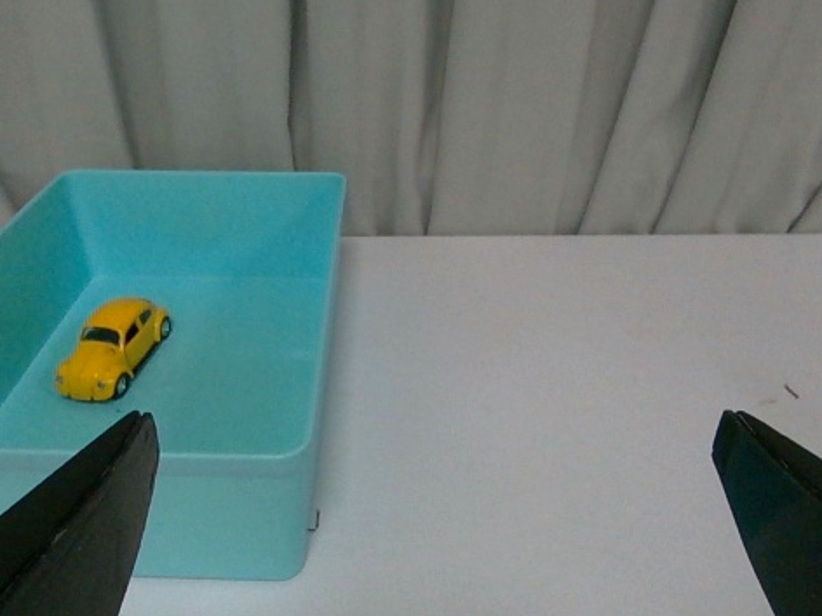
Q: Give a pixel on a turquoise bin, and its distance along the optical axis in centimetres.
A: (242, 507), 31.6 centimetres
